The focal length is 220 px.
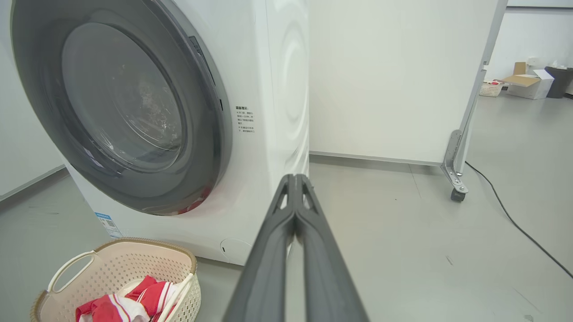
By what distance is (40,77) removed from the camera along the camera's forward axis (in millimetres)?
393

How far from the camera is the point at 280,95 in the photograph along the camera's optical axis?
1.382 ft

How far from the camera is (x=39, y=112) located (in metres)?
0.43

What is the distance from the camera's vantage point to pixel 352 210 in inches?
31.73

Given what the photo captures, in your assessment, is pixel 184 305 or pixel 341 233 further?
pixel 341 233

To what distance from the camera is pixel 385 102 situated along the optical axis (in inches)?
32.65

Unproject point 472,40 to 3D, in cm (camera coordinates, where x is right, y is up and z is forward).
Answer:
(56.1, 42.0, 63.6)

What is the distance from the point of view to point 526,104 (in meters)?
1.90

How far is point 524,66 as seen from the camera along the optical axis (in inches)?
87.01

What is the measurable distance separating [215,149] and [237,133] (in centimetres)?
5.0

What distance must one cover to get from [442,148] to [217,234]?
88.2 centimetres

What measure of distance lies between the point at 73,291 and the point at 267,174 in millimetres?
496

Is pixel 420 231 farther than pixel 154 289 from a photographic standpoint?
Yes

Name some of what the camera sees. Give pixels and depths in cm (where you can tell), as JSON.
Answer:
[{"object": "wheeled white panel stand", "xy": [454, 179], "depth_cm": 84.5}, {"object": "black cable", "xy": [514, 223]}, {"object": "cardboard box", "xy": [528, 82], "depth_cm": 210.1}, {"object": "door", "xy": [121, 116], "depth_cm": 46.5}]

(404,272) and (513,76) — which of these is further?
(513,76)

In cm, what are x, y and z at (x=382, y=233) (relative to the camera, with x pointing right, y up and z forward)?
(30.9, -17.3, 70.5)

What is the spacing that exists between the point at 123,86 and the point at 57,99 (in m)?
0.15

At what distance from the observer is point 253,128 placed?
369 mm
